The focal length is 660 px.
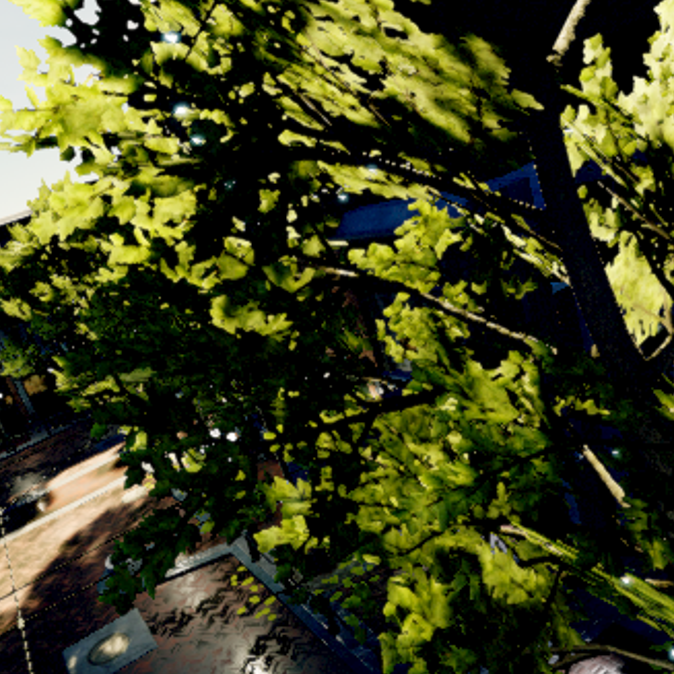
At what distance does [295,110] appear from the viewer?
5.11m

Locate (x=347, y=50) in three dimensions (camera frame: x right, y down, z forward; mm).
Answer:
(32, -1556, 3756)

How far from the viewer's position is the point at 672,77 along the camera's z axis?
6794 millimetres

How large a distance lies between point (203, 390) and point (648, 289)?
334 inches

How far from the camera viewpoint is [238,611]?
1531cm

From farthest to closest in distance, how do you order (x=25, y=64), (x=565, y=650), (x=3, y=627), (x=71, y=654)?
(x=3, y=627)
(x=71, y=654)
(x=565, y=650)
(x=25, y=64)

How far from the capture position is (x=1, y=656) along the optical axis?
53.0ft

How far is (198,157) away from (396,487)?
120 inches

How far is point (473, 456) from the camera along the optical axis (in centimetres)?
1591

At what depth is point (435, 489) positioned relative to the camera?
369 cm

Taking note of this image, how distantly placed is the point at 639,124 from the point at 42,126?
474 cm

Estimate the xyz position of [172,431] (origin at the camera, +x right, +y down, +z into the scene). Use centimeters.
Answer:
(-99, 57, 379)

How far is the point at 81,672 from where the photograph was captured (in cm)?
1464

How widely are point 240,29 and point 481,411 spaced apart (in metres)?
2.77

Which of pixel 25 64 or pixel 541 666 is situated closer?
pixel 25 64

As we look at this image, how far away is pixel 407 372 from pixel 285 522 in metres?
10.4

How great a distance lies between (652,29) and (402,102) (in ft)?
23.2

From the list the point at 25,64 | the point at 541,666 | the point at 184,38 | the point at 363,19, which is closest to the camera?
the point at 184,38

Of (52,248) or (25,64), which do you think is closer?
(25,64)

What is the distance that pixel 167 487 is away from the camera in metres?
3.65

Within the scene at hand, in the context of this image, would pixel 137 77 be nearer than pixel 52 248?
Yes

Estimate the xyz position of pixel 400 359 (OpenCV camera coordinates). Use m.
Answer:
(0.60, 0.25, 6.64)

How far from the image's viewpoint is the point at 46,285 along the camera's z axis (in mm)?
24324
